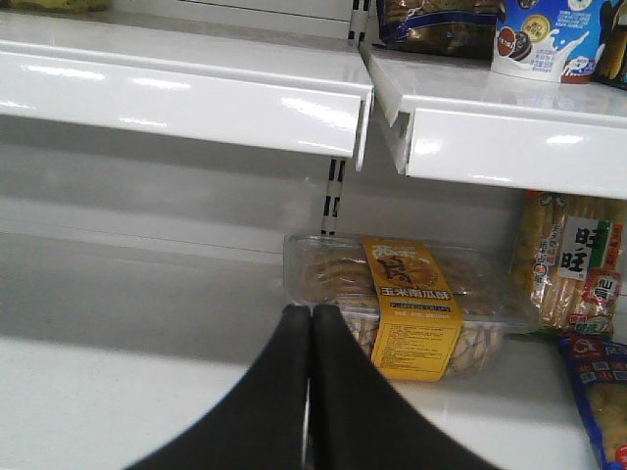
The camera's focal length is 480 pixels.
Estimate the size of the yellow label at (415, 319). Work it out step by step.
True span: about 15.3 cm
Endpoints: (408, 241), (421, 379)
Apparent span = sqrt((421 - 408)^2 + (379 - 241)^2) = 139 px
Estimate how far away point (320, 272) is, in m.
0.485
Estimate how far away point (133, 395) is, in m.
0.430
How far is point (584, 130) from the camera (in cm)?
20.0
